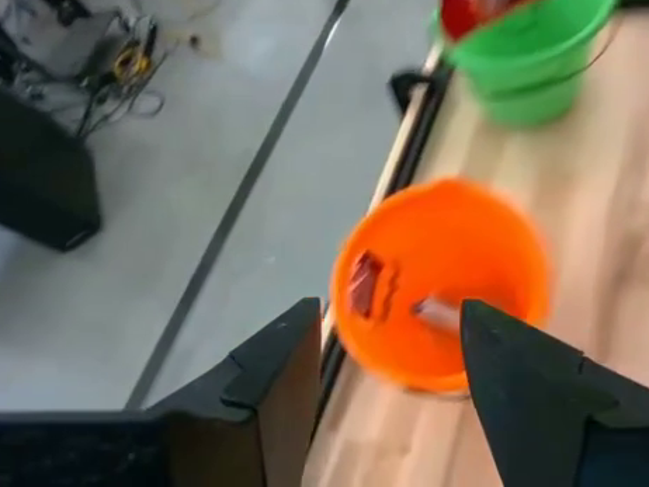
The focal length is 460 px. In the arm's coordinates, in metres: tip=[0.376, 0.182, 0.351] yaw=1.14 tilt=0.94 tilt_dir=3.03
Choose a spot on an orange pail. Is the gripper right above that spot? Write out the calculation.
Orange pail: pixel (438, 282)
Going straight down, the gripper lands at: (526, 453)
Error right in the picture: about -0.055 m
Error up in the picture: about 0.160 m
Picture right, in the arm's axes = (cos(yaw), sin(yaw)) = (cos(1.14), sin(1.14)) = (0.418, 0.909)
Picture up, in the arm's axes = (-sin(yaw), cos(yaw)) = (-0.909, 0.418)
Move = error right * picture right + error up * picture up = -0.055 * (0.418, 0.909) + 0.160 * (-0.909, 0.418) = (-0.168, 0.017) m
Goal = tip + move = (0.376, 0.182) + (-0.168, 0.017) = (0.208, 0.199) m
Distance to move = sqrt((-0.168)^2 + 0.017^2) = 0.169 m
Lined up (within 0.02 m)? 0.169 >= 0.02, so no
